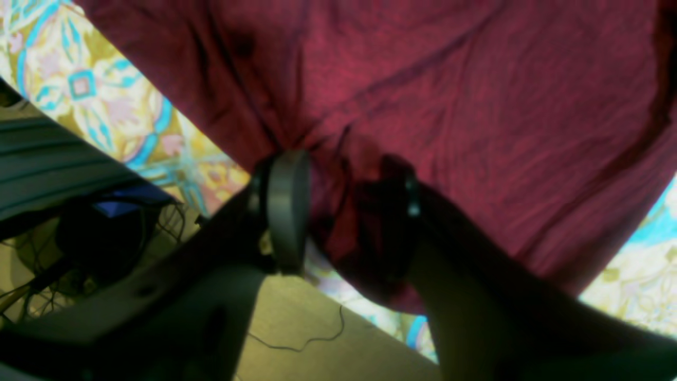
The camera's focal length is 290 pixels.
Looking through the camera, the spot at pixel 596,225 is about 14 centimetres away.
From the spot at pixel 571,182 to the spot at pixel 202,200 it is 19 centimetres.
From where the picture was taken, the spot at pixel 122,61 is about 14 centimetres away.
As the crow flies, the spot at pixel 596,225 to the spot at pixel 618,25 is 9 centimetres.
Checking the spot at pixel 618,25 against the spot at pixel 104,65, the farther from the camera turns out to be the spot at pixel 104,65.
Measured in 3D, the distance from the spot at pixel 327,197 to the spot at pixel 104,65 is 13 centimetres.
